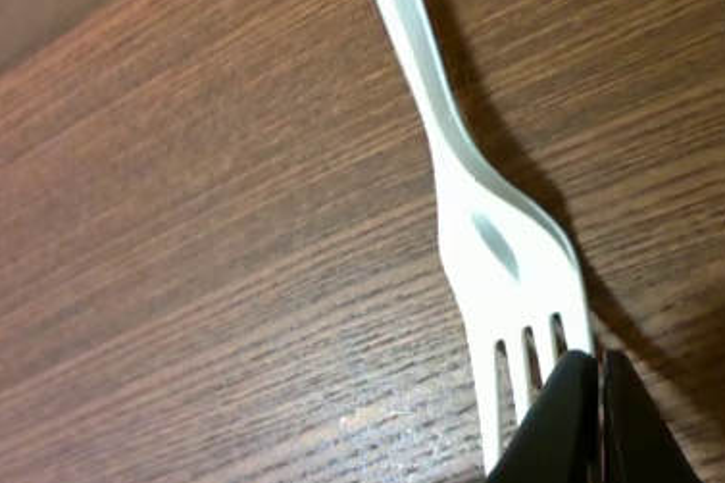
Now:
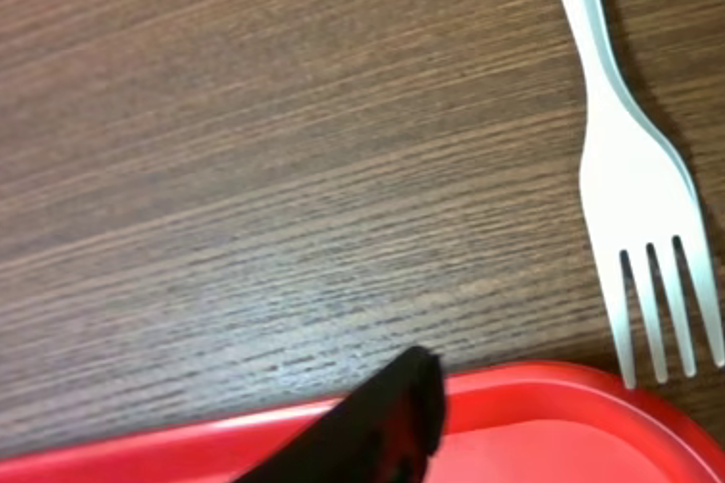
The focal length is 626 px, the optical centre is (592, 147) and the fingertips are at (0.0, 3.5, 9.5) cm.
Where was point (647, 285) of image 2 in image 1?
[522, 377]
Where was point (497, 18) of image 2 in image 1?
[357, 95]
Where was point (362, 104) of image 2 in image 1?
[230, 216]
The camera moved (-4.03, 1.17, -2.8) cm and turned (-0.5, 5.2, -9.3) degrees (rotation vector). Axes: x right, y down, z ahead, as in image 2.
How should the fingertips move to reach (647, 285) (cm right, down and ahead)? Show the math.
Match in image 1: (522, 377)
Lens distortion: small
Without the rotation = (522, 377) rotated by (0.5, -5.2, 9.3) degrees = (428, 356)
Shift in x = 428 - 647 = -219 px
Pixels from centre = 428 - 592 = -164 px
Depth = (focal length * move right - pixels from centre * move ahead) / shift = (626 * (-4.03) - (-164) * (-2.8)) / (-219) = (-2522.78 - 459.2) / (-219) = -2981.98 / (-219) = 13.6 cm
Right of the camera = (x - centre x) * depth / focal length = (647 - 592) * 13.6 / 626 = 1.2 cm
Down from the camera = (y - centre y) * depth / focal length = (285 - 147) * 13.6 / 626 = 3.0 cm
From the fingertips = (right, down, depth) - fingertips = (1.2, 3.0, 13.6) - (0.0, 3.5, 9.5) = (1.2, -0.5, 4.1) cm
Between the fingers? no
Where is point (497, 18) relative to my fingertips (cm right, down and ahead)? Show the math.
Match in image 1: (357, 95)
Lens distortion: small
Without the rotation = (357, 95) rotated by (0.5, -5.2, 9.3) degrees = (302, 44)
Shift in x = 302 - 497 = -195 px
Pixels from centre = 302 - 592 = -290 px
Depth = (focal length * move right - pixels from centre * move ahead) / shift = (626 * (-4.03) - (-290) * (-2.8)) / (-195) = (-2522.78 - 812) / (-195) = -3334.78 / (-195) = 17.1 cm
Right of the camera = (x - centre x) * depth / focal length = (497 - 592) * 17.1 / 626 = -2.6 cm
Down from the camera = (y - centre y) * depth / focal length = (18 - 147) * 17.1 / 626 = -3.5 cm
From the fingertips = (right, down, depth) - fingertips = (-2.6, -3.5, 17.1) - (0.0, 3.5, 9.5) = (-2.6, -7.0, 7.6) cm
Between the fingers? no
